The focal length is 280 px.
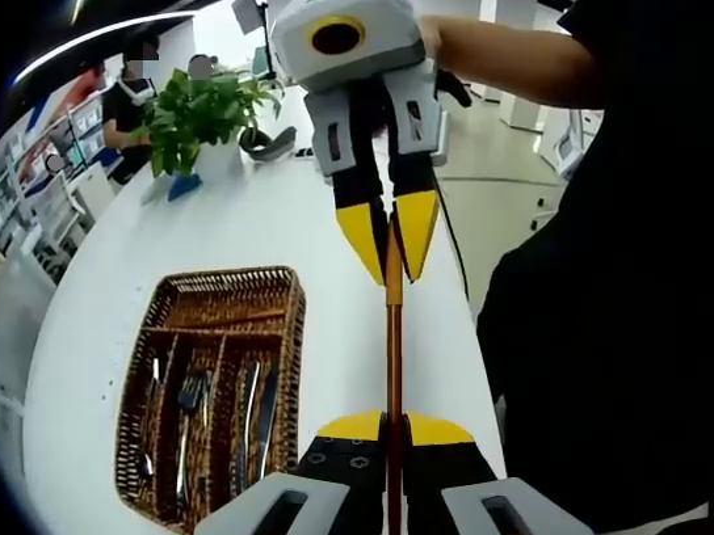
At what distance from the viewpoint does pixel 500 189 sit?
1.78m

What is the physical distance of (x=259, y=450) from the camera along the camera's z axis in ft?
0.81

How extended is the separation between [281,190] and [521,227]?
1493 millimetres

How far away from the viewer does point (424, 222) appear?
0.458 feet

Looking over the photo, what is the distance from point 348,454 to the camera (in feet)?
0.23

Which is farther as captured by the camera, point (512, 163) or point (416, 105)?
point (512, 163)

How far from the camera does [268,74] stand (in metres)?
1.63

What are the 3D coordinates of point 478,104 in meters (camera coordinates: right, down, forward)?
(1.689, -2.456, 3.291)

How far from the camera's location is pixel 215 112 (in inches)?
19.21

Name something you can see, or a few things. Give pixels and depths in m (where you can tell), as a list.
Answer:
- thin orange-brown handle (394, 371): 0.121 m
- potted plant (198, 109): 0.467 m
- bare forearm (512, 63)
- woven basket (284, 331)

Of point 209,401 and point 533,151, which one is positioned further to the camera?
point 533,151

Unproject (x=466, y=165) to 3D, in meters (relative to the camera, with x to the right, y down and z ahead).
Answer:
(0.862, -0.837, 2.012)

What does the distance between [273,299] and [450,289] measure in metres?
0.25

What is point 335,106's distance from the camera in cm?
14.9

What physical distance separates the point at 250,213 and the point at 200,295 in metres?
0.21

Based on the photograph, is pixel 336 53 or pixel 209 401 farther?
pixel 209 401

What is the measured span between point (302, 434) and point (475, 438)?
0.19 m

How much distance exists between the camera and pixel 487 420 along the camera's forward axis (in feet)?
0.83
